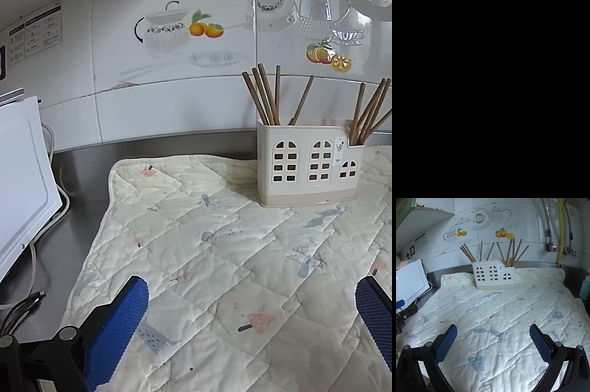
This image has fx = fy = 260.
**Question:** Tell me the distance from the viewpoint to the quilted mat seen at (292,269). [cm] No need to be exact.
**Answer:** 29 centimeters

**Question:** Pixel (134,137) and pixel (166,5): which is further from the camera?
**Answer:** pixel (134,137)

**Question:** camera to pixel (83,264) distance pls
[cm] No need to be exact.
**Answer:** 35 centimeters

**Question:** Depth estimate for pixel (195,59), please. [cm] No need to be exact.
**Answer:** 44 centimeters

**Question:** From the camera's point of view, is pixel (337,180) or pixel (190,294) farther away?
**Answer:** pixel (337,180)

